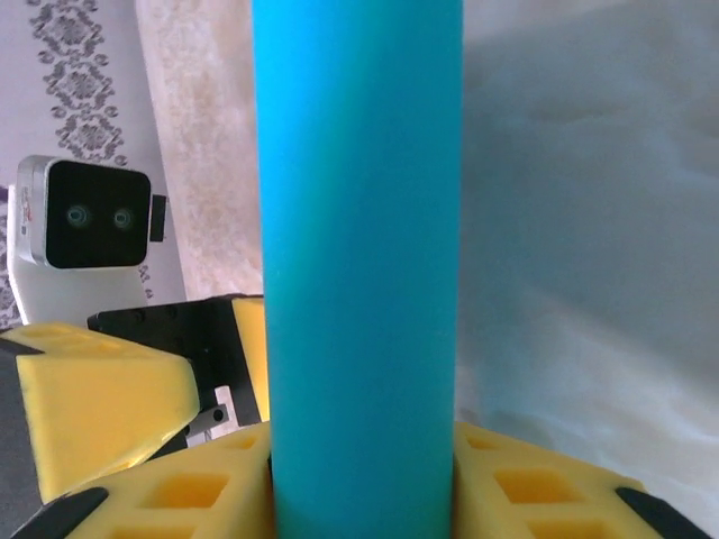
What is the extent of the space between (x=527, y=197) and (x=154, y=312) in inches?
6.17

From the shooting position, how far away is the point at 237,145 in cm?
30.6

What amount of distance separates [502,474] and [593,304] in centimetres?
6.2

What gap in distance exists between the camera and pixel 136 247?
0.193 m

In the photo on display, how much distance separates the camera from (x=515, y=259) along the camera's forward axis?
0.426 ft

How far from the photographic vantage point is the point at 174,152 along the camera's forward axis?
0.473m

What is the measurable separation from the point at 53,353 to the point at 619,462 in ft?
0.481

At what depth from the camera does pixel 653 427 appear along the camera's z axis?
10.5 centimetres

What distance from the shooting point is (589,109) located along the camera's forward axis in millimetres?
103

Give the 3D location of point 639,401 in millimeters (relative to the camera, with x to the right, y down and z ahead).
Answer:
(68, 31, 107)

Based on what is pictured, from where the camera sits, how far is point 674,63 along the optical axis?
0.087 metres

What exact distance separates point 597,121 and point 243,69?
230mm

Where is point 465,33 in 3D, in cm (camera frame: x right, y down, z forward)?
(3.1, -7.0, 12.8)

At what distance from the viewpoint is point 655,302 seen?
0.099m

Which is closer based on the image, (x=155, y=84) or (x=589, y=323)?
(x=589, y=323)

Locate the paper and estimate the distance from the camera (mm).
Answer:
(360, 258), 54 mm

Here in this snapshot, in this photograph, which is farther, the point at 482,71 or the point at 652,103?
the point at 482,71
